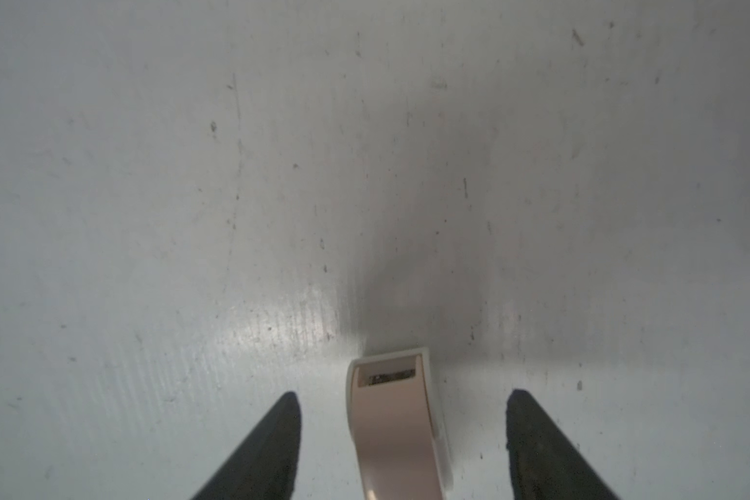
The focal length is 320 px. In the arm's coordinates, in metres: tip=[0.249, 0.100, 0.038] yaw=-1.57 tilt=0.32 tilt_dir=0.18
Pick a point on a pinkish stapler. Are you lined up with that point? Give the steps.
Pinkish stapler: pixel (392, 422)
Spot straight below the gripper: (401, 400)
Gap right in the picture ~ -0.003 m
Gap up in the picture ~ -0.005 m
Picture right, in the arm's axes = (cos(yaw), sin(yaw)) = (cos(-1.57), sin(-1.57)) = (0.001, -1.000)
Picture up, in the arm's axes = (-sin(yaw), cos(yaw)) = (1.000, 0.001)
Move = gap right * picture right + gap up * picture up = -0.003 * (0.001, -1.000) + (-0.005) * (1.000, 0.001) = (-0.005, 0.003) m
New position = tip + move = (0.249, 0.100) + (-0.005, 0.003) = (0.244, 0.103) m
Distance to move = sqrt((-0.005)**2 + 0.003**2) = 0.006 m
Lined up (within 0.02 m)? 0.006 < 0.02, so yes
